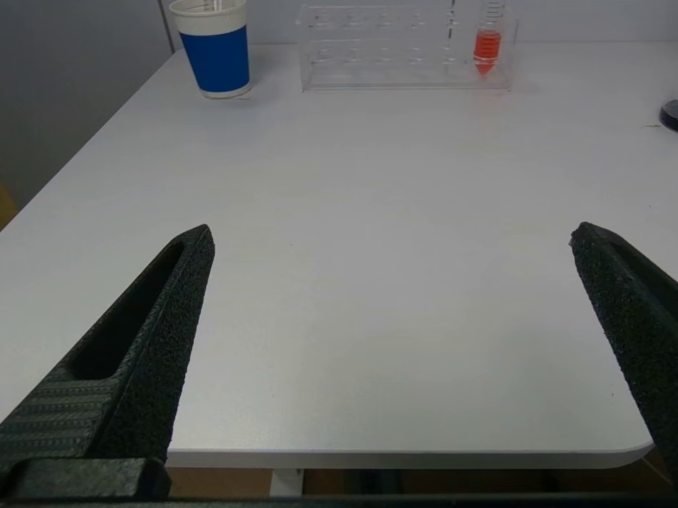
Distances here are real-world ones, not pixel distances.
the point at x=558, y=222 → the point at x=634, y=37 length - 48.6 cm.
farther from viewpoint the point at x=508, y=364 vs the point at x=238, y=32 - The point at x=238, y=32.
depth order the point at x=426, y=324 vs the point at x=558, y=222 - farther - The point at x=558, y=222.
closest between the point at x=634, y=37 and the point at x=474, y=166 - The point at x=474, y=166.
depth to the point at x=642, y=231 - 30.6 cm.
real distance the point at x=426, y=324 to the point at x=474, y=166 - 18.2 cm.
